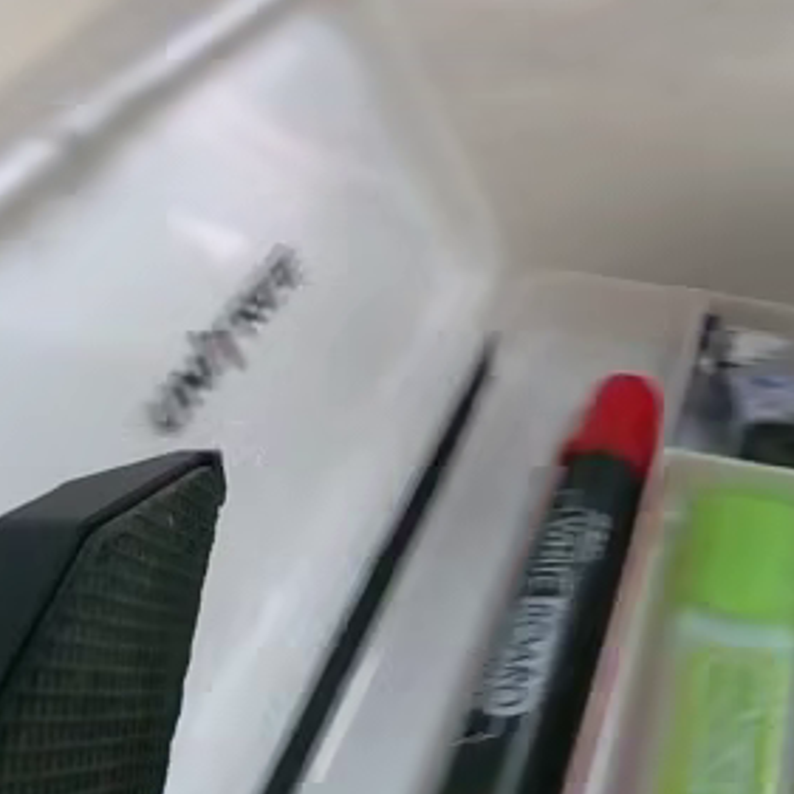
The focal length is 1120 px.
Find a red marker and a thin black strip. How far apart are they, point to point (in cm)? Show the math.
Red marker: at (501, 789), depth ≈ 17.6 cm
Thin black strip: at (292, 761), depth ≈ 18.9 cm
Offset in the image plane ≈ 3.6 cm
Depth offset = 18.9 - 17.6 = 1.3 cm
Total distance = sqrt(offset in the image plane^2 + depth offset^2) = sqrt(3.6^2 + 1.3^2) = 3.8 cm
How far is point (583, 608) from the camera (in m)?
0.207
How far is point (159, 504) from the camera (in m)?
0.088
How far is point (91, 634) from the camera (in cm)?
7.3
